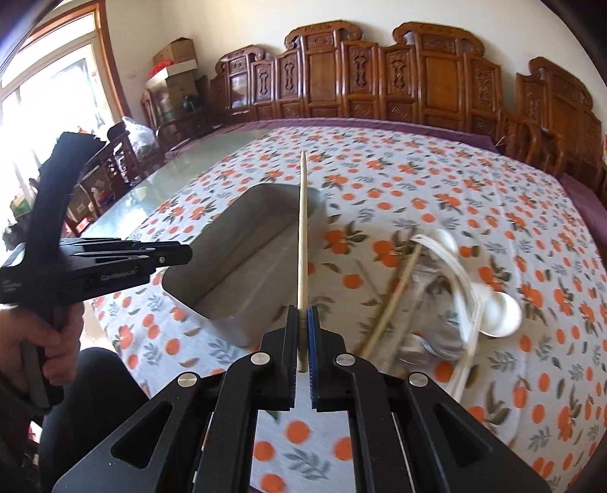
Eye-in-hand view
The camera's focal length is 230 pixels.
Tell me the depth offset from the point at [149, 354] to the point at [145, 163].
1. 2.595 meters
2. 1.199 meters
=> 2
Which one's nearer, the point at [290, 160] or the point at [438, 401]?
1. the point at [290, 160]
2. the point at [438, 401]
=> 2
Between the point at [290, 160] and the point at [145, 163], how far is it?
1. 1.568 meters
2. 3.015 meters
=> 1
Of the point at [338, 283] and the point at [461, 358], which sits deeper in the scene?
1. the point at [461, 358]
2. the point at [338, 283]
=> 2
